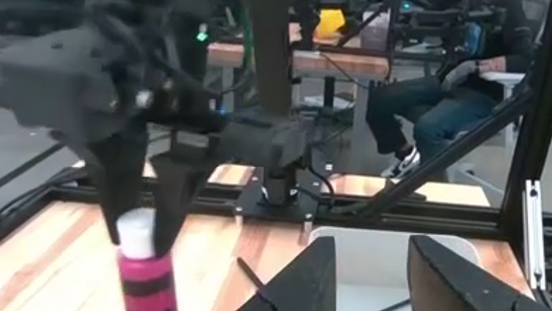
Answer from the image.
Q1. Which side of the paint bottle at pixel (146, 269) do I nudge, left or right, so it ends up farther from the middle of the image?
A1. Right.

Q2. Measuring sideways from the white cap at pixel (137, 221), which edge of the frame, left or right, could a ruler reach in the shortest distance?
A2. Left.

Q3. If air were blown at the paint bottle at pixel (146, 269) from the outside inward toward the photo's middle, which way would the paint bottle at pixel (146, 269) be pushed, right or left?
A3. Right.

